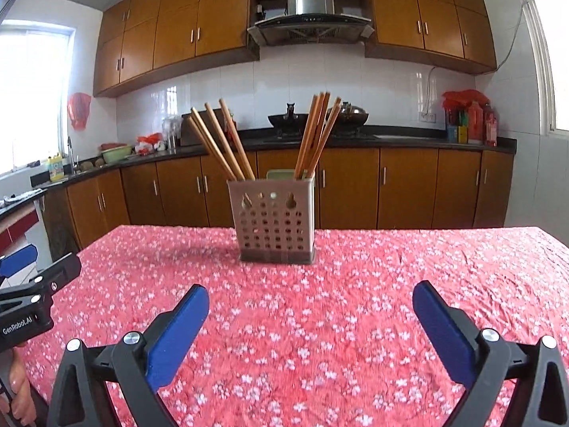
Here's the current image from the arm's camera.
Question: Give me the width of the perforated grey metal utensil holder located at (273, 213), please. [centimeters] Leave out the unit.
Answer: 12.8

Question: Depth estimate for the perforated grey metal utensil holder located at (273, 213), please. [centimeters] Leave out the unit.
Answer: 36.4

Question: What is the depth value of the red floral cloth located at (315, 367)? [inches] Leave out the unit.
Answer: 8.0

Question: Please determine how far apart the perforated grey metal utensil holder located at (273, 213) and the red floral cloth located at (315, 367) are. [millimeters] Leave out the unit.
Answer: 228

